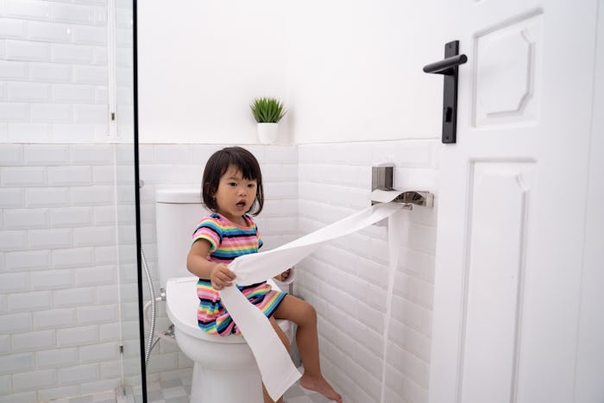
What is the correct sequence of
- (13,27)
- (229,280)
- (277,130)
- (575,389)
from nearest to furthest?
(575,389) → (229,280) → (13,27) → (277,130)

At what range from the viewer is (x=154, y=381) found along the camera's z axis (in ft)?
7.48

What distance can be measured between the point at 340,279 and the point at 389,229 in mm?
557

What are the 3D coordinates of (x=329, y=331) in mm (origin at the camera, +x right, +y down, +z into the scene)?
(124, 595, 2160)

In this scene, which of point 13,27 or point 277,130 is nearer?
point 13,27

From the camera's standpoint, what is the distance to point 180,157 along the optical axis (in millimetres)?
2234

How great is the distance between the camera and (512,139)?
3.67ft

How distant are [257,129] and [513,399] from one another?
173 cm

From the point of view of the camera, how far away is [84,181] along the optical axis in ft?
6.89

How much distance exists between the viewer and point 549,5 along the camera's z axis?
1017 mm

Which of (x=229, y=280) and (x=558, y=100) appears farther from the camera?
(x=229, y=280)

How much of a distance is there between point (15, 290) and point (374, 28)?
184cm

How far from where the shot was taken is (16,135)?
80.7 inches

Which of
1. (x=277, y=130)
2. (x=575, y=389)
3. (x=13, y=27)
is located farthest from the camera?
(x=277, y=130)

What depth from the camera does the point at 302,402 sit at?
2059 mm

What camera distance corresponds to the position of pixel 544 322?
1037 millimetres

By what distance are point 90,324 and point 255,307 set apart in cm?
110

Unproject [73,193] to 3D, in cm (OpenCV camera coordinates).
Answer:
(-101, -3, 209)

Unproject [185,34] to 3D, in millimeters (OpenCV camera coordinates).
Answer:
(-565, -811, 2303)

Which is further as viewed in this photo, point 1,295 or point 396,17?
point 1,295

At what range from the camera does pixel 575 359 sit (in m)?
0.97

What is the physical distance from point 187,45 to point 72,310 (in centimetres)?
135

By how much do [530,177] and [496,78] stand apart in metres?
0.27
